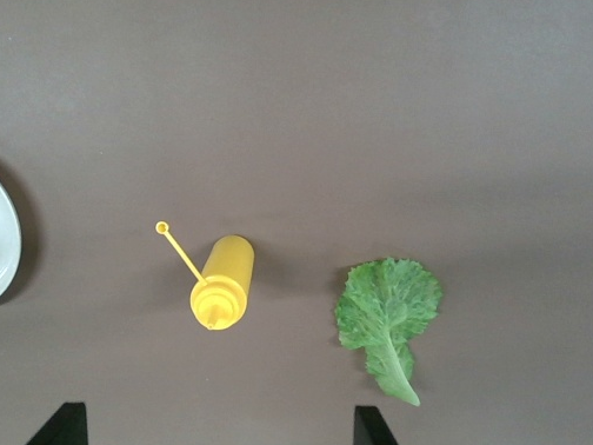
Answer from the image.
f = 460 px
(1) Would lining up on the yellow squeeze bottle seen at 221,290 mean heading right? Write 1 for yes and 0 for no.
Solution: 0
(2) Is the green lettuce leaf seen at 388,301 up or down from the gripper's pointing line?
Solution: down
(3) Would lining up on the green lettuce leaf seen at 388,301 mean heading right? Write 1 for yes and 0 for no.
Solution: 1
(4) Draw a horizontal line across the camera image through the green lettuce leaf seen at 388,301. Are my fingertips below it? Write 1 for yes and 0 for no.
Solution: 1
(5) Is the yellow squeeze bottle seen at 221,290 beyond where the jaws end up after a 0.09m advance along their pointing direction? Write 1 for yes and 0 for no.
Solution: 1
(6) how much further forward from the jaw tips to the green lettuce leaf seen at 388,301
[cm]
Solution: 33
